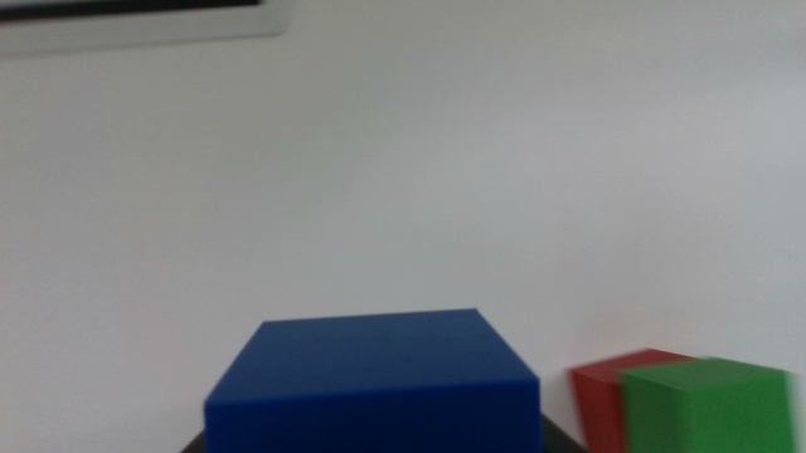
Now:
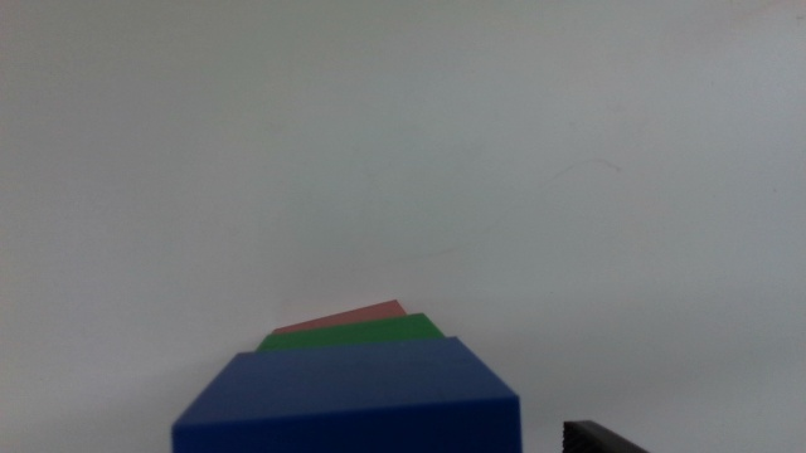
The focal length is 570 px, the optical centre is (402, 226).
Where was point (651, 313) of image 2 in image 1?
out of view
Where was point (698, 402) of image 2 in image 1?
out of view
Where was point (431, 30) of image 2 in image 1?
[674, 177]
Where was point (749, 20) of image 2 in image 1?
out of view
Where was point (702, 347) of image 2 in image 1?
out of view
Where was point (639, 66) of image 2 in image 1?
out of view
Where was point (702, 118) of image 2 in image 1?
out of view
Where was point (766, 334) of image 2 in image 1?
out of view
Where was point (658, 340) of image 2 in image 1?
out of view
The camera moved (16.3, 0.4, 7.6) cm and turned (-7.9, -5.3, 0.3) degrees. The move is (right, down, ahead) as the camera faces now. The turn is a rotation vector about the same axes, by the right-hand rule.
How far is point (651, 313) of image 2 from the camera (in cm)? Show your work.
Match in image 1: out of view, so can't triangulate
Estimated depth ≈ 22.1 cm
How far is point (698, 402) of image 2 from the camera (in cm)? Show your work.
Match in image 1: out of view, so can't triangulate
Estimated depth ≈ 22.4 cm
